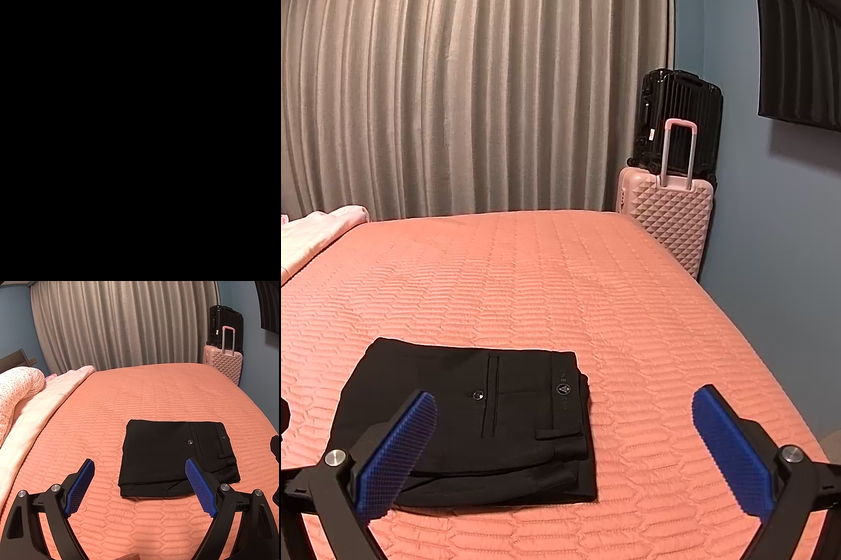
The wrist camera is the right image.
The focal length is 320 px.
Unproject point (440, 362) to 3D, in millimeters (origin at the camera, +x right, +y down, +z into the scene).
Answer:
(-170, 116, 410)

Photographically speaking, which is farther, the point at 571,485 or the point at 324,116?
the point at 324,116

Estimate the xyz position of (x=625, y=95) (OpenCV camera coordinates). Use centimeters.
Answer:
(32.2, -94.1, 138.1)

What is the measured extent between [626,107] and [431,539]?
1715 millimetres

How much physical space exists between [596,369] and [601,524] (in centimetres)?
24.0

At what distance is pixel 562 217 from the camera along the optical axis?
111.9cm

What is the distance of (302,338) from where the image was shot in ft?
1.50

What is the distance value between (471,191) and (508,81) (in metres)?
0.60

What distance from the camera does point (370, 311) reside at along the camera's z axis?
56.0 centimetres

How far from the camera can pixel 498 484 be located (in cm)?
26.2

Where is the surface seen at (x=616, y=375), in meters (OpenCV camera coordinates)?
(0.082, 0.141, 0.443)

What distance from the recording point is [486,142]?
4.797 feet

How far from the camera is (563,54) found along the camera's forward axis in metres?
1.27

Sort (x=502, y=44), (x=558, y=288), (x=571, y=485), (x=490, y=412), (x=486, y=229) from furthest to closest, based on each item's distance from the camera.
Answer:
1. (x=502, y=44)
2. (x=486, y=229)
3. (x=558, y=288)
4. (x=490, y=412)
5. (x=571, y=485)

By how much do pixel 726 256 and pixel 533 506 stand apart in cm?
133.6

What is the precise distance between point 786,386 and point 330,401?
50.51 inches

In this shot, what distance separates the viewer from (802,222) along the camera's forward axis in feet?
2.65

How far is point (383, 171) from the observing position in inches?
57.34

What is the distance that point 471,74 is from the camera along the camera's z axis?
48.68 inches

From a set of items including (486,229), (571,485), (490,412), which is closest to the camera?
(571,485)

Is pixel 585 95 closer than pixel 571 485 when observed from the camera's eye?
No

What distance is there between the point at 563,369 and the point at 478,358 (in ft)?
0.40

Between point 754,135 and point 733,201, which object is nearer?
point 754,135
